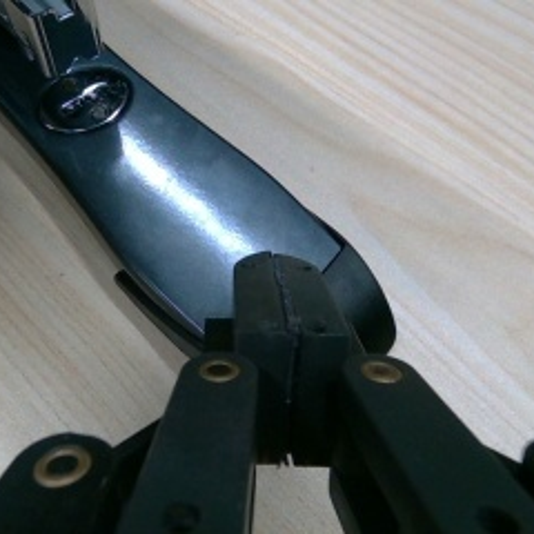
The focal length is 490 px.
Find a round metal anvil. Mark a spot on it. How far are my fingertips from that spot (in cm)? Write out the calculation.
Where the fingertips would meet: at (266, 294), depth ≈ 11.2 cm
Round metal anvil: at (85, 101), depth ≈ 13.7 cm
Ahead = object depth − fingertip depth = 13.7 − 11.2 = 2.5 cm
Right of the fingertips ≈ -4.9 cm
Down from the fingertips ≈ -5.4 cm
Total distance = √(ahead² + right² + down²) = √(2.5² + (-4.9)² + (-5.4)²) = 7.7 cm
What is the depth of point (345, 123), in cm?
16.2
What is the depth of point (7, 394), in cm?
11.7
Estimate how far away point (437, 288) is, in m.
0.14
